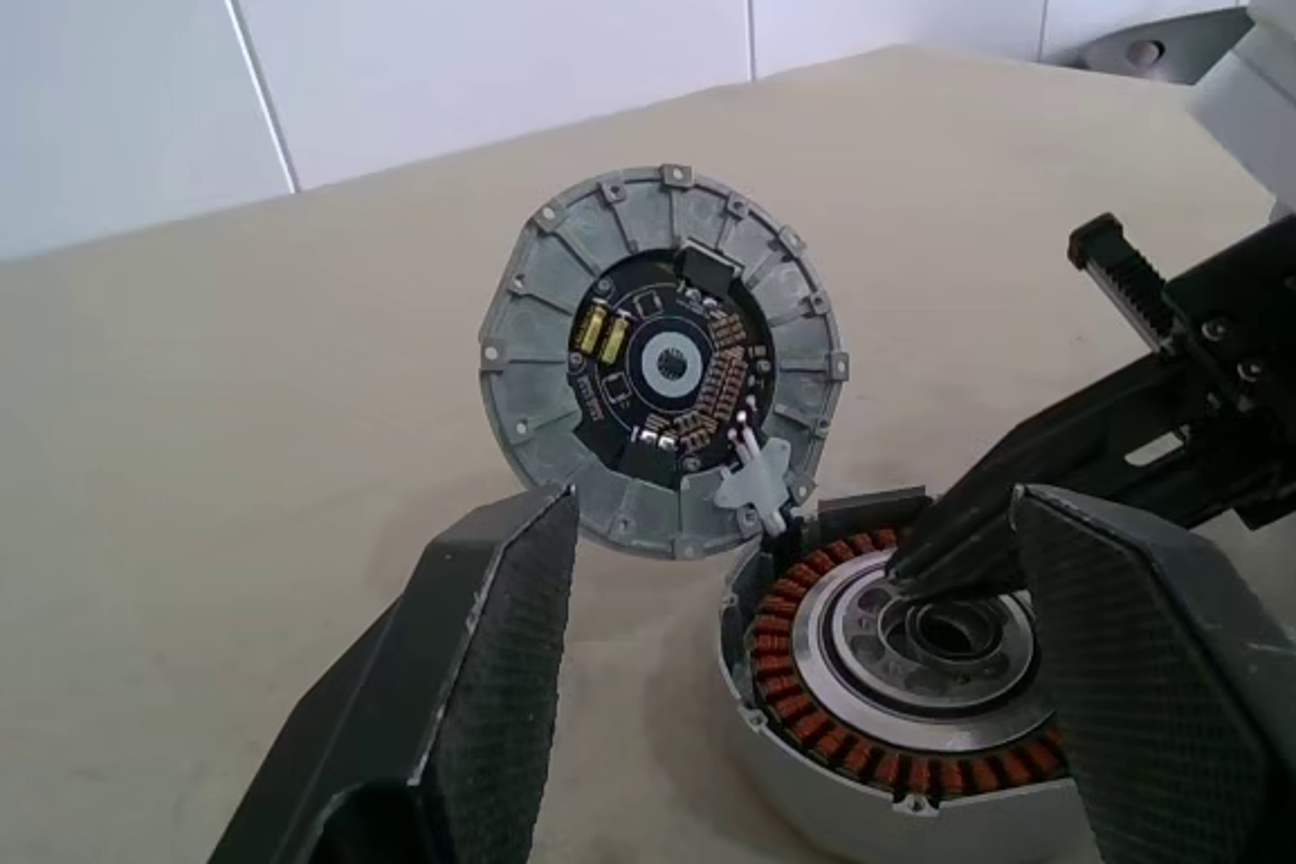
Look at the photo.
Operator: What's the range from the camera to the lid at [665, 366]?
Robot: 18.2 centimeters
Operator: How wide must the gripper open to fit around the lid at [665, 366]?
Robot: 7.5 centimeters
